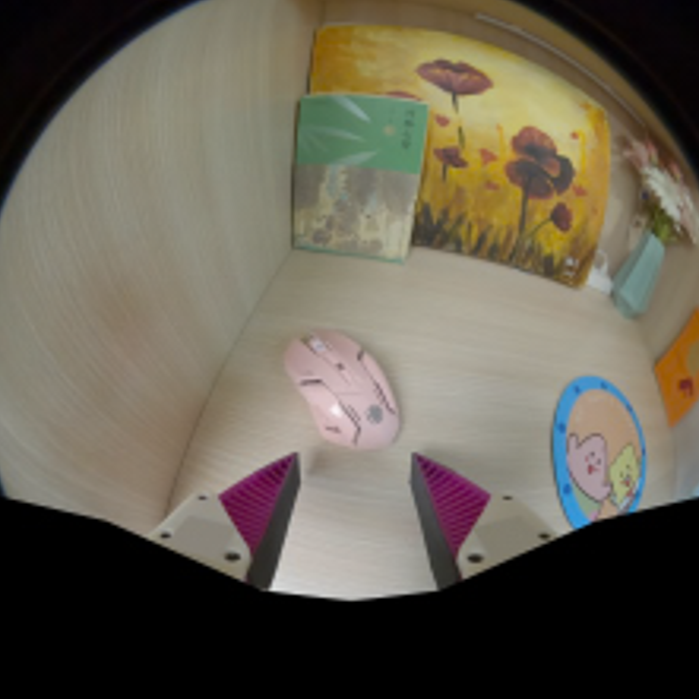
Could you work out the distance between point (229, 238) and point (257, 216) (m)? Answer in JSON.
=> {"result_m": 0.060}
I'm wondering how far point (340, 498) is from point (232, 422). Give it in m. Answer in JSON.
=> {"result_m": 0.111}
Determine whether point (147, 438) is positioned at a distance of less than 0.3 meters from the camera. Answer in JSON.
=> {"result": true}
